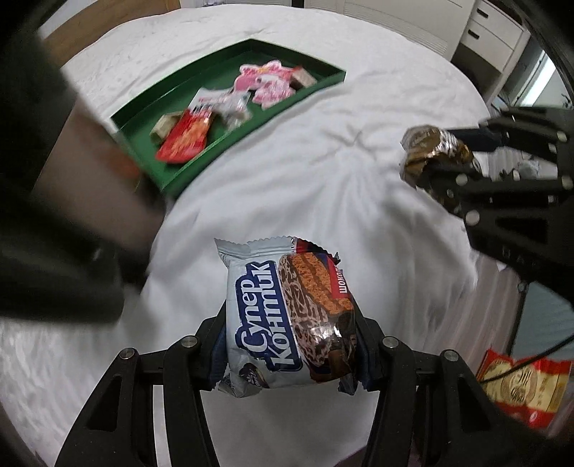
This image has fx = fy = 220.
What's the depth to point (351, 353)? 0.072 m
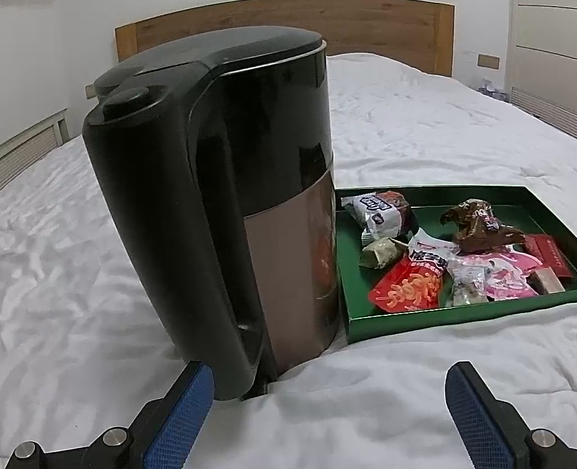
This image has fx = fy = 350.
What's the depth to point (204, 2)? 1.526 m
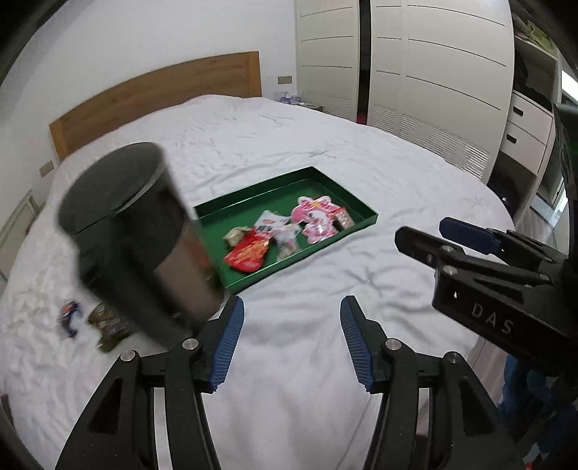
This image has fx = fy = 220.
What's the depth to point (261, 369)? 0.226 m
